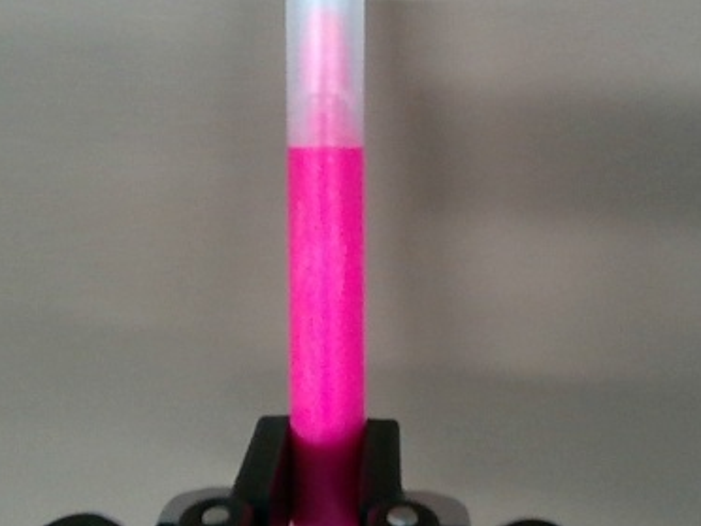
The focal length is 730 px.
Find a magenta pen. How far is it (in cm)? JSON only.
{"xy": [323, 291], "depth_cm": 14.5}
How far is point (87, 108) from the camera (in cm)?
18.8
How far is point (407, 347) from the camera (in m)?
0.199
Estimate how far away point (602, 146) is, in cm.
17.8
